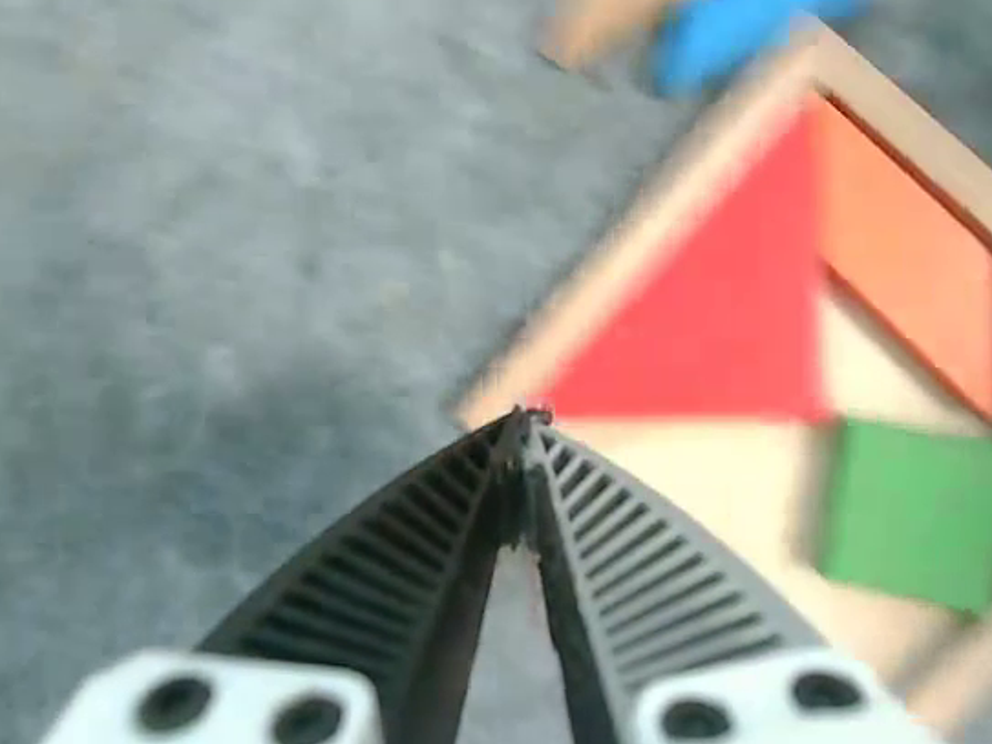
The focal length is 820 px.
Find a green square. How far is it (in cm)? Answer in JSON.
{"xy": [918, 527], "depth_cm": 17.9}
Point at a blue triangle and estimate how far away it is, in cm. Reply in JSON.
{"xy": [740, 15], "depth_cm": 18.6}
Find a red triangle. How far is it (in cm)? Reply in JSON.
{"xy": [715, 337], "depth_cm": 18.7}
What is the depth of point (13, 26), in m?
0.23
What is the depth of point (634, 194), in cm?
20.0
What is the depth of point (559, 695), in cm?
20.2
